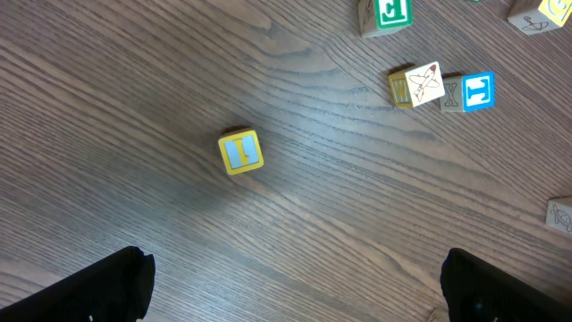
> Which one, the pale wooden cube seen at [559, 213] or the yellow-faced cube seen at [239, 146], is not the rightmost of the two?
the yellow-faced cube
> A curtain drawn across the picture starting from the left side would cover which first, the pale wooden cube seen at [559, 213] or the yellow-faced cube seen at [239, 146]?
the yellow-faced cube
